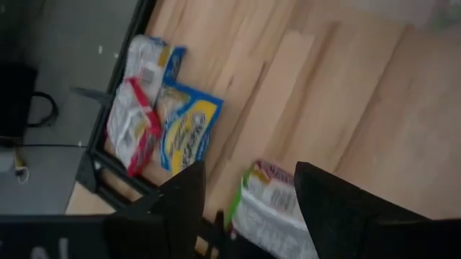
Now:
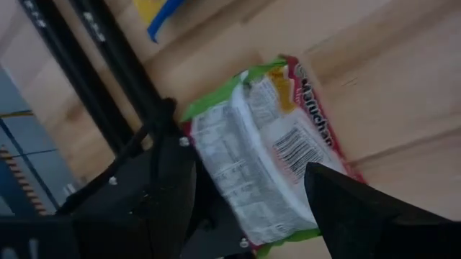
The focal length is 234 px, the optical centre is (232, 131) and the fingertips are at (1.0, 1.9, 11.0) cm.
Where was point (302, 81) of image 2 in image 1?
[267, 167]
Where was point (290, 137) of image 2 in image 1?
[275, 193]
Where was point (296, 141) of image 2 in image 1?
[279, 194]
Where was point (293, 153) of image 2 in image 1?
[281, 200]
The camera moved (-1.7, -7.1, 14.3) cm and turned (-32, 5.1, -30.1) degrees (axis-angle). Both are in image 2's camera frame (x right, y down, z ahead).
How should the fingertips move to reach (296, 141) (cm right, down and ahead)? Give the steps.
Match in image 1: (279, 194)
Lens distortion: small
Corrected for the turn = (279, 194) rotated by (32, -5.1, 30.1) degrees = (255, 76)
Disparity in y = 76 − 141 = -65 px
Pixels from centre = 76 − 131 = -55 px
Depth = (focal length × move down − pixels from centre × move ahead) ÷ disparity = (234 × (-7.1) − (-55) × 14.3) ÷ (-65) = (-1661.4 − (-786.5)) ÷ (-65) = -874.9 ÷ (-65) = 13.5 cm
Right of the camera = (x − centre x) × depth ÷ focal length = (296 − 232) × 13.5 ÷ 234 = 3.7 cm
Down from the camera = (y − centre y) × depth ÷ focal length = (141 − 131) × 13.5 ÷ 234 = 0.6 cm
From the fingertips = (right, down, depth) − fingertips = (3.7, 0.6, 13.5) − (1.0, 1.9, 11.0) = (2.7, -1.3, 2.5) cm
If I closed now, would that point be between the fingertips? no
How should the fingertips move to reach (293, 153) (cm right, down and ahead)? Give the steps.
Match in image 1: (281, 200)
Lens distortion: small
Corrected for the turn = (281, 200) rotated by (32, -5.1, 30.1) degrees = (253, 81)
Disparity in y = 81 − 153 = -72 px
Pixels from centre = 81 − 131 = -50 px
Depth = (focal length × move down − pixels from centre × move ahead) ÷ disparity = (234 × (-7.1) − (-50) × 14.3) ÷ (-72) = (-1661.4 − (-715)) ÷ (-72) = -946.4 ÷ (-72) = 13.1 cm
Right of the camera = (x − centre x) × depth ÷ focal length = (293 − 232) × 13.1 ÷ 234 = 3.4 cm
Down from the camera = (y − centre y) × depth ÷ focal length = (153 − 131) × 13.1 ÷ 234 = 1.2 cm
From the fingertips = (right, down, depth) − fingertips = (3.4, 1.2, 13.1) − (1.0, 1.9, 11.0) = (2.4, -0.7, 2.1) cm
If I closed now, would that point be between the fingertips? no
